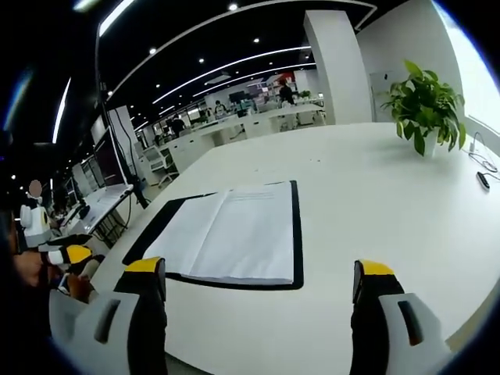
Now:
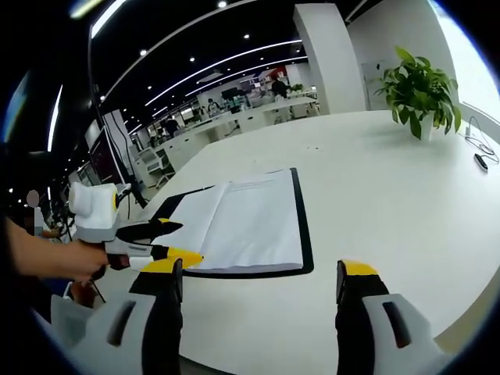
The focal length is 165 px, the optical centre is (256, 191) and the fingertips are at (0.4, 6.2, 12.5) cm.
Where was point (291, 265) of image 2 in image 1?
[282, 280]
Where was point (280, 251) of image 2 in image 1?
[272, 266]
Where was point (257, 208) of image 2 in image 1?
[254, 221]
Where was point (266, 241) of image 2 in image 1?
[260, 255]
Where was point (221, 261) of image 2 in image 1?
[216, 270]
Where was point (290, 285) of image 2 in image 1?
[281, 299]
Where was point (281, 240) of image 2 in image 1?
[274, 255]
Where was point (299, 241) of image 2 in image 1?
[292, 257]
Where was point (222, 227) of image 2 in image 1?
[219, 237]
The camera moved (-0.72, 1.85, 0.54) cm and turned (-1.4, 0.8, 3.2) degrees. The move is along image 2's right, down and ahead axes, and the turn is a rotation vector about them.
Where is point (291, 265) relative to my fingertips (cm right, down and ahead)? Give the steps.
In image 1: (282, 280)
Lens distortion: too large to triangulate
Depth by eye ≈ 21.6 cm
Right of the camera ≈ 5.0 cm
Down from the camera ≈ 10.7 cm
From the fingertips = (right, down, depth) - fingertips = (5.0, 10.7, 21.6) - (0.4, 6.2, 12.5) = (4.6, 4.5, 9.1) cm
Is that point where the fingertips would close? no
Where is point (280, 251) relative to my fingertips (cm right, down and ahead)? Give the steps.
In image 1: (272, 266)
Lens distortion: small
With the camera's turn undone = (272, 266) rotated by (1.4, -0.8, -3.2) degrees = (274, 260)
Parallax in y = 260 - 251 = 9 px, too small to triangulate
Depth by eye ≈ 23.6 cm
Right of the camera ≈ 3.6 cm
Down from the camera ≈ 9.1 cm
From the fingertips = (right, down, depth) - fingertips = (3.6, 9.1, 23.6) - (0.4, 6.2, 12.5) = (3.2, 2.9, 11.1) cm
Is that point where the fingertips would close? no
